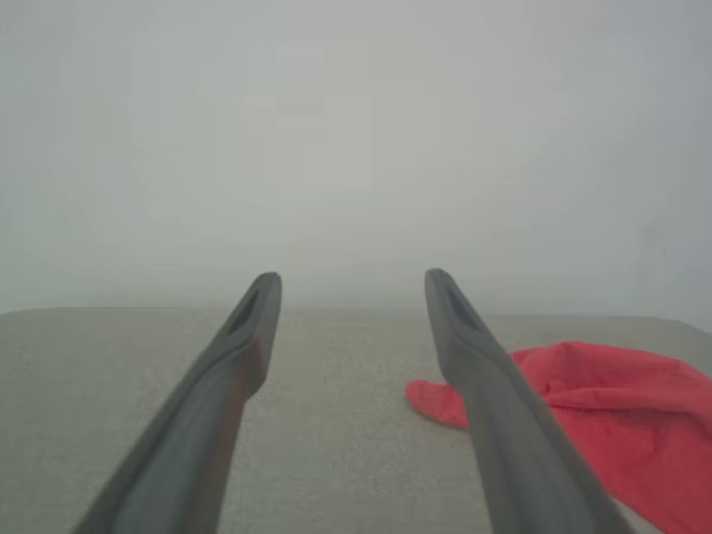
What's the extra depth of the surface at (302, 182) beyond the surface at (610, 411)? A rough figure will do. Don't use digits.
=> thirty-two centimetres
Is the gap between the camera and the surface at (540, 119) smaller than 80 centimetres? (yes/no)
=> yes
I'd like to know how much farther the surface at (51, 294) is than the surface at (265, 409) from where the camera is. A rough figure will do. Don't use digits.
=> twenty-nine centimetres
